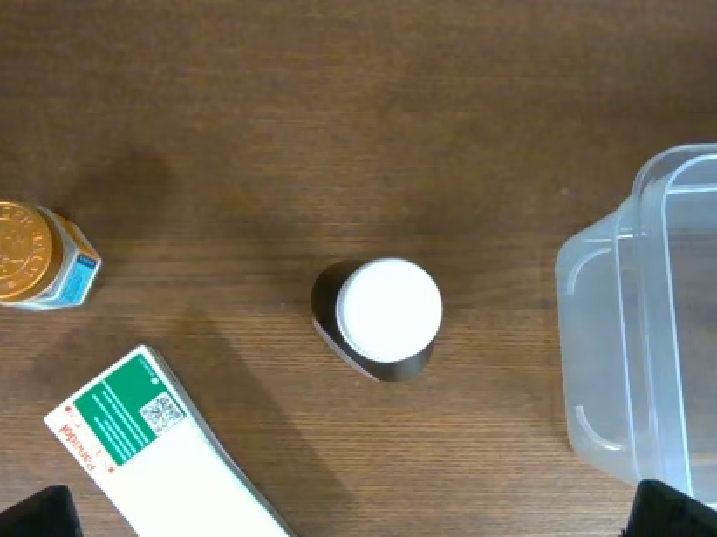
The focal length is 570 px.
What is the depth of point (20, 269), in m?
0.214
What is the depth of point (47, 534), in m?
0.086
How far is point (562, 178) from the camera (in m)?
0.286
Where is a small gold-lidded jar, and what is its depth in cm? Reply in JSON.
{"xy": [27, 262], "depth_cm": 21.4}
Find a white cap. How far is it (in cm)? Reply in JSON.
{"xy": [389, 302], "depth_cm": 16.0}
